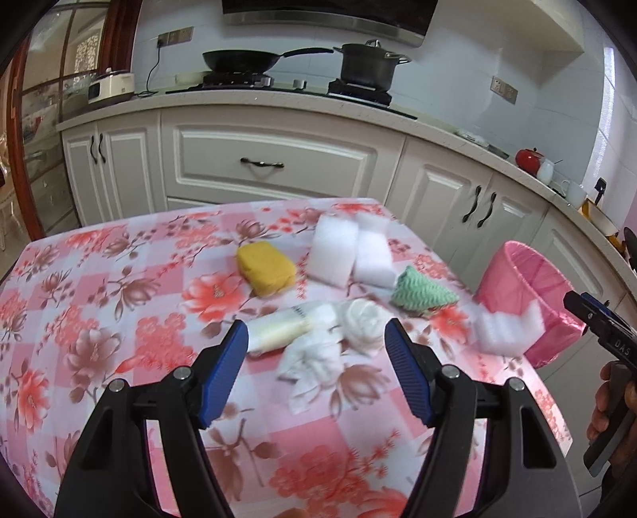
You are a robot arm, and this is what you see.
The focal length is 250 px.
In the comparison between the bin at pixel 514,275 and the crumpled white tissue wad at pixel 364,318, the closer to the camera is the crumpled white tissue wad.
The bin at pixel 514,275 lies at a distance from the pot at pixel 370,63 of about 29.5 in.
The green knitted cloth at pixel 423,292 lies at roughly 10.3 in from the camera.
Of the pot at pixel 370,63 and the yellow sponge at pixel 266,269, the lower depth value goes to the yellow sponge.
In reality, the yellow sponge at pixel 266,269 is 2.1 in wide.
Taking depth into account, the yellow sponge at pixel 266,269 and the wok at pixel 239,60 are 32.0 in apart.
